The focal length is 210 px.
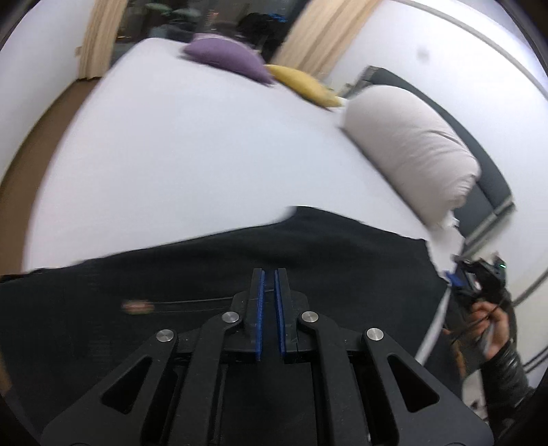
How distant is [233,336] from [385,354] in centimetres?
5.6

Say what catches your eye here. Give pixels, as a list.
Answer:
- pants (205, 274)

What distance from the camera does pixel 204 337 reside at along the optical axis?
0.06 meters

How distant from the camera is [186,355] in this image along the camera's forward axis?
0.199 ft

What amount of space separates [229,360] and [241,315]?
20 mm

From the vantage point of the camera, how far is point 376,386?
1.75 inches

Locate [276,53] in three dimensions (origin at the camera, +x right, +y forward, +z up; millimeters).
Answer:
(92, 2089, 2181)

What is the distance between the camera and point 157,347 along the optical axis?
0.186 feet

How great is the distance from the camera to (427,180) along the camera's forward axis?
55.7 cm

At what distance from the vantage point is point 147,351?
5.4 cm

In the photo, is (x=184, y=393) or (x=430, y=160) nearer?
(x=184, y=393)

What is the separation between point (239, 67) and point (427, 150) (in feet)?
2.45

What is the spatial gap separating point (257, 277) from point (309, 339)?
4.9 cm

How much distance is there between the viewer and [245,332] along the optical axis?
7.2cm

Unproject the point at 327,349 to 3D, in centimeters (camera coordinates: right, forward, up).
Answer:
(1.9, 6.0, -4.2)

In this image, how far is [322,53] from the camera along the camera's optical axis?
7.164 ft

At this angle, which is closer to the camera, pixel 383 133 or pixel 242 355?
pixel 242 355

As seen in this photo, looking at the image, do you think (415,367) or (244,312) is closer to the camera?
(415,367)
